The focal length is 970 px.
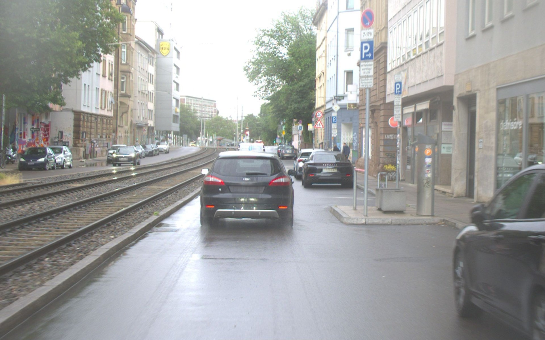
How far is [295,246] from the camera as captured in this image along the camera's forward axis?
1550 centimetres

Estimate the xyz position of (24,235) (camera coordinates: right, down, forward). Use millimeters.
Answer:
(-4377, 1211, 17291)

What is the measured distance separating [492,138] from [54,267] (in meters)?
16.2

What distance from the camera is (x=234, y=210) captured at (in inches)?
692

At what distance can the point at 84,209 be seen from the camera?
916 inches

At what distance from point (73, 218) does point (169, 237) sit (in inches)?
202

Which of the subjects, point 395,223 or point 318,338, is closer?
point 318,338

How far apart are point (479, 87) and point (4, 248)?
53.9 feet

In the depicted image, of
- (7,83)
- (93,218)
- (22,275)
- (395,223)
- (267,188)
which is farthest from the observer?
(7,83)

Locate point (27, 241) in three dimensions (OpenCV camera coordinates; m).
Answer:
(-4.09, 1.26, 16.39)

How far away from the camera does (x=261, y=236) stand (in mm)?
17174

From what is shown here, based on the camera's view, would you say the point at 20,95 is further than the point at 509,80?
Yes

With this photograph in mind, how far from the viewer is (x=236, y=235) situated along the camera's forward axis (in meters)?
17.6

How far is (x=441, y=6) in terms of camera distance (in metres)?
32.9

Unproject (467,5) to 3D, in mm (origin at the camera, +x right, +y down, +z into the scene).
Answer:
(6085, -4981, 30151)

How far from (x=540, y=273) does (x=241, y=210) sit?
11.6 m

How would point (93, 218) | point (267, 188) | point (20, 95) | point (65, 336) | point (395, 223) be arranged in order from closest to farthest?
point (65, 336), point (267, 188), point (395, 223), point (93, 218), point (20, 95)

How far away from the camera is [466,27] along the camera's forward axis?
30.2 m

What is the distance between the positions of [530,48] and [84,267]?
557 inches

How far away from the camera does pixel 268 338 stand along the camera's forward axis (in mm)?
8004

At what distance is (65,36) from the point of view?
6274cm

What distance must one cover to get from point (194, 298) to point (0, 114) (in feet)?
203

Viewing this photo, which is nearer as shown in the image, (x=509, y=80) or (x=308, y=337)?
(x=308, y=337)
